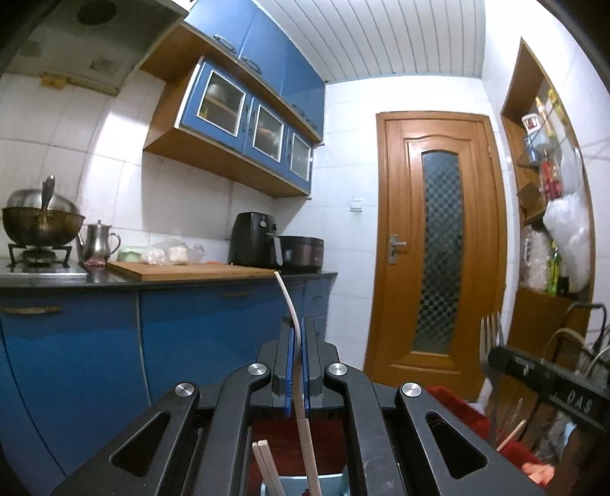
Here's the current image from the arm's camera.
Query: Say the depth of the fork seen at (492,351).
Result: Roughly 4.9in.
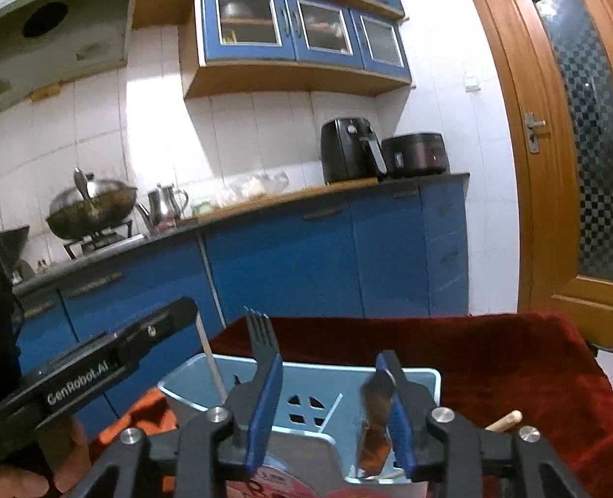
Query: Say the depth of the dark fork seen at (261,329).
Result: Roughly 7.5in.
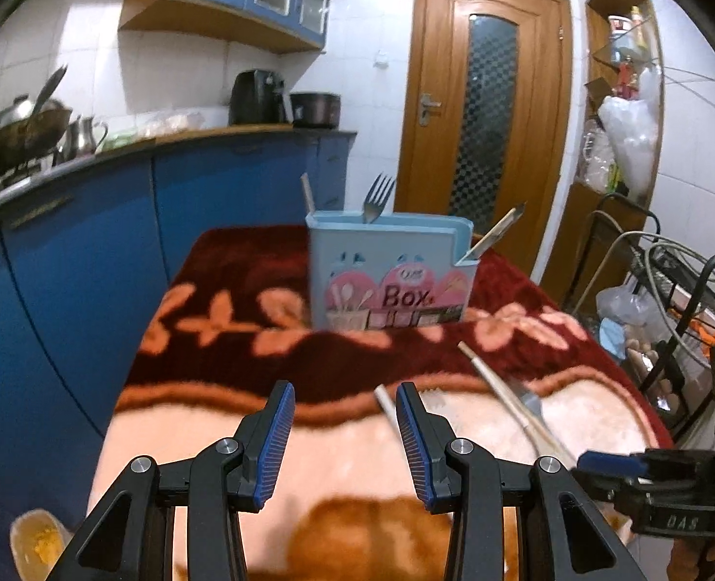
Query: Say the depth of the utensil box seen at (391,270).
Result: Roughly 11.5in.
